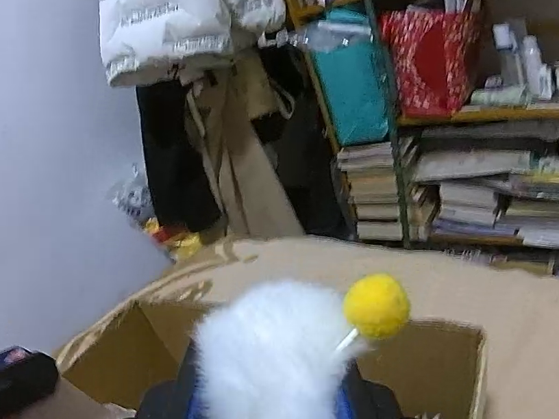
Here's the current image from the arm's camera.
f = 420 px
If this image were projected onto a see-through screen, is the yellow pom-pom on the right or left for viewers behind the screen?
left
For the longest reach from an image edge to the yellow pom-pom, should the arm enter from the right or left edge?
left
